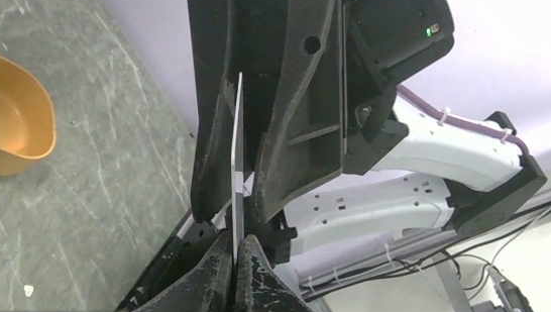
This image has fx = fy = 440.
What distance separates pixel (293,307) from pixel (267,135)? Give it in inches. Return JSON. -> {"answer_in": 3.7}
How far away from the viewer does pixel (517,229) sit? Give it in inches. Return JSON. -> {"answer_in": 29.4}
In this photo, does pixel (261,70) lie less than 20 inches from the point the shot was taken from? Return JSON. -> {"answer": true}
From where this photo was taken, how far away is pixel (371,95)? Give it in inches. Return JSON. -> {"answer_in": 12.3}
